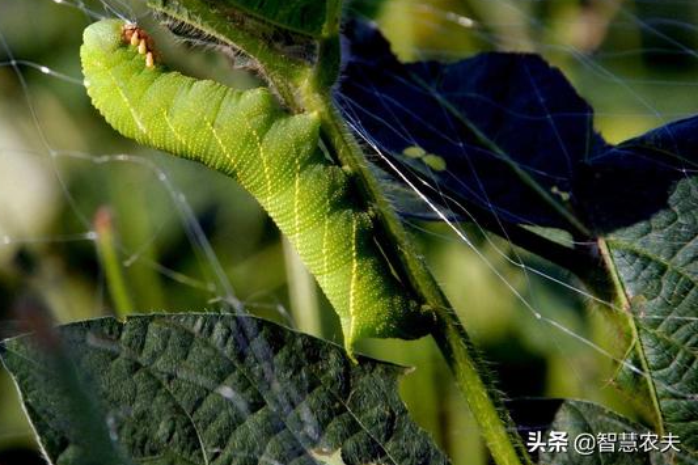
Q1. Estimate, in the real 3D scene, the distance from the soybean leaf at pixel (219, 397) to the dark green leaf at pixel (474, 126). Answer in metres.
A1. 0.077 m

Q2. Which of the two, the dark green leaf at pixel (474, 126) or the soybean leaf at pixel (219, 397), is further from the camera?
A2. the dark green leaf

